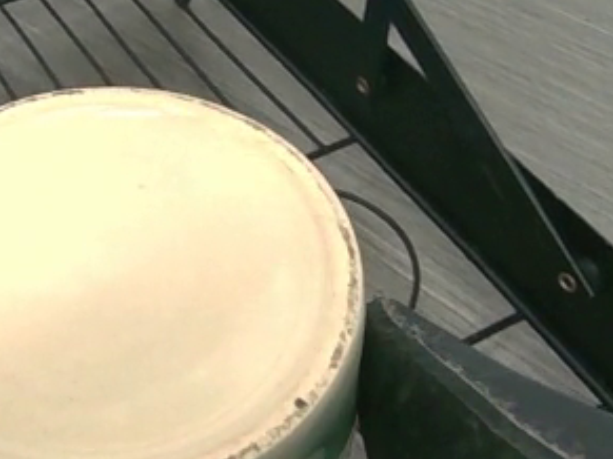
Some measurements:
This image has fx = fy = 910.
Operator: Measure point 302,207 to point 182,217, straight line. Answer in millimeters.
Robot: Approx. 17 millimetres.
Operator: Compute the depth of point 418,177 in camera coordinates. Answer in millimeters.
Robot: Approx. 325 millimetres.
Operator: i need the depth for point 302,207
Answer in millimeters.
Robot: Approx. 130 millimetres.
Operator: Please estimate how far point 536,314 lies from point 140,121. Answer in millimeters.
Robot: Approx. 190 millimetres.
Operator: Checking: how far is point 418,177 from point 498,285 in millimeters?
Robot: Approx. 46 millimetres.
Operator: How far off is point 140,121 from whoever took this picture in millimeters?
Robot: Approx. 138 millimetres.
